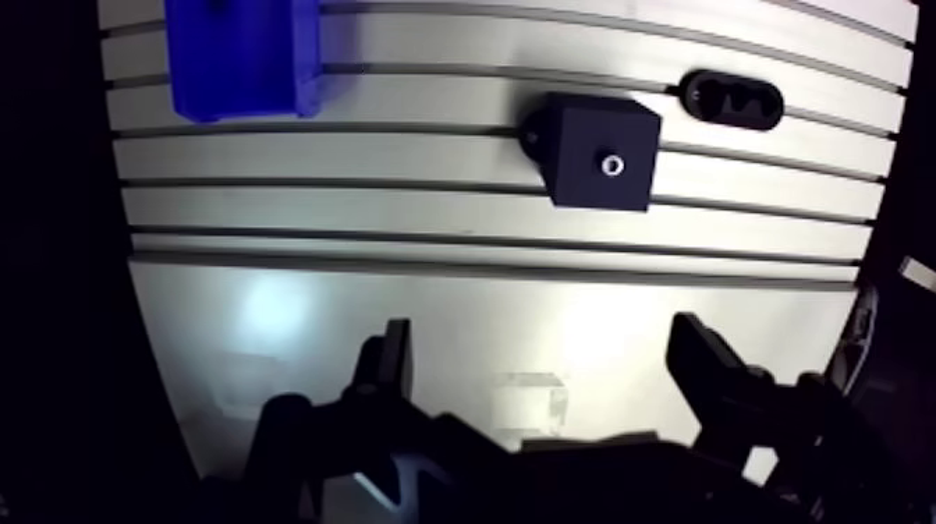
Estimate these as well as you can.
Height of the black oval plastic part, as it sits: 40 millimetres.
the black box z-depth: 363 millimetres.
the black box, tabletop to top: 75 millimetres.
